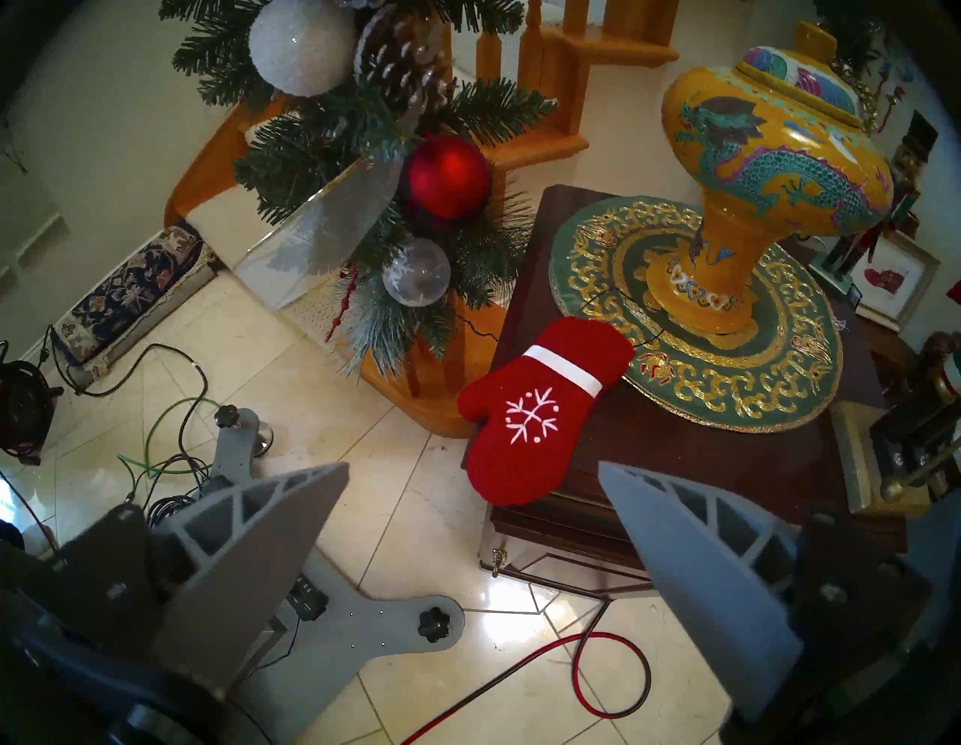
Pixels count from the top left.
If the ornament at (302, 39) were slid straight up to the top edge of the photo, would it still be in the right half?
no

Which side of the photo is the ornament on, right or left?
left

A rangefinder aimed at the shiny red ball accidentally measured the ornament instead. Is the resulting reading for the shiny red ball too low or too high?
too low

